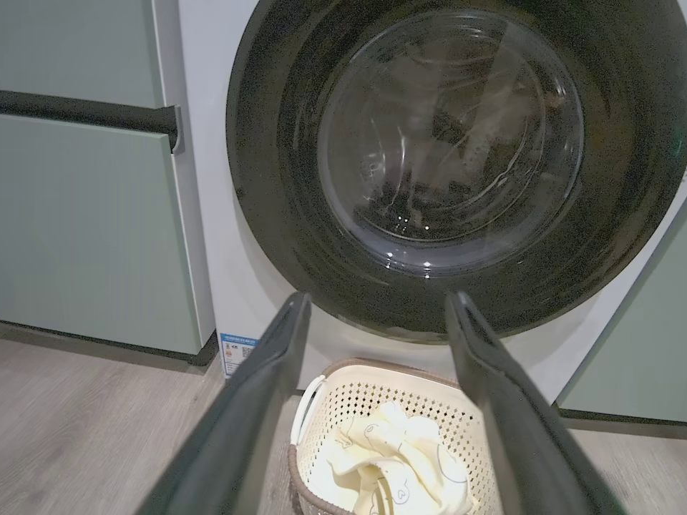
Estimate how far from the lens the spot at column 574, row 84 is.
33.1 cm
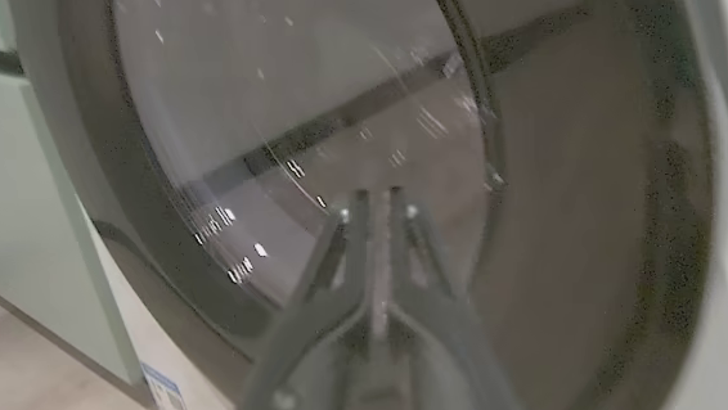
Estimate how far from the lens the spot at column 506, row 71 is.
22.7 cm
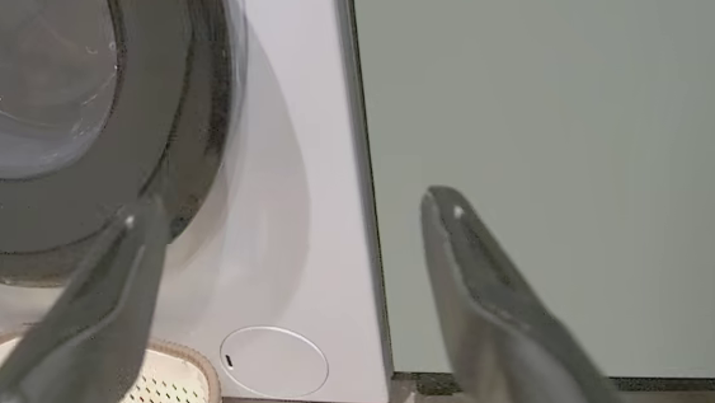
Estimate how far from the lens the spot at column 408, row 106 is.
45.9 cm
